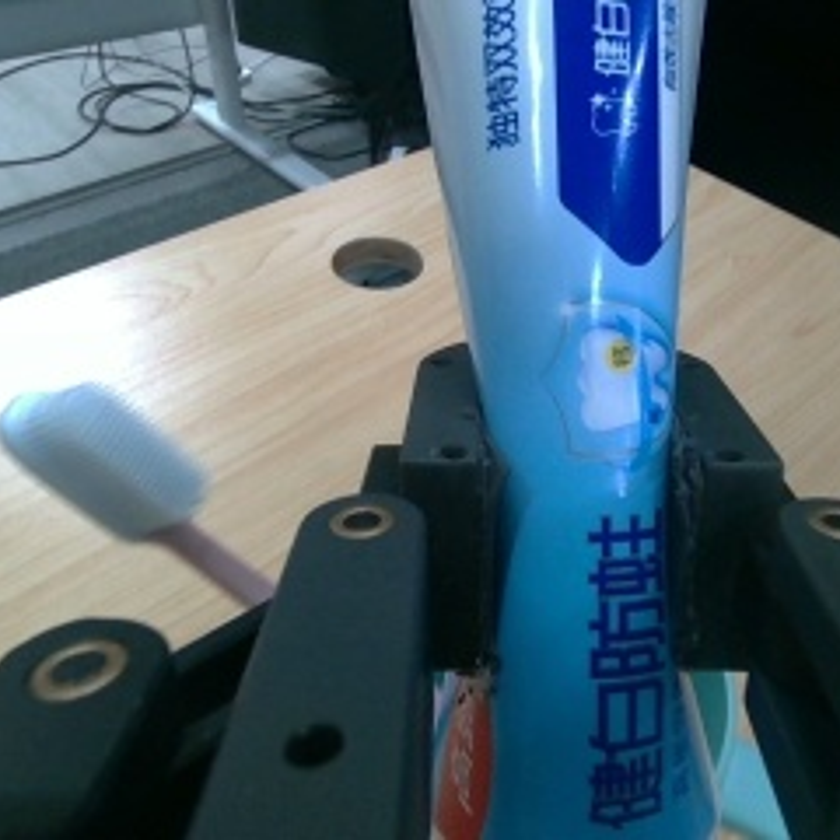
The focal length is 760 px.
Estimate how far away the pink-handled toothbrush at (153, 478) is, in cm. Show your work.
Real span ≈ 1.6 cm
Endpoints: (113, 533), (178, 446)
Span in the image = √((178 - 113)² + (533 - 446)²) = 109 px
Depth = focal length · real span / span in the image = 760 · 1.6 / 109 = 11.2 cm
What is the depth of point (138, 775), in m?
0.06
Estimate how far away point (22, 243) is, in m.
1.31
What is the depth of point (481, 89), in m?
0.08
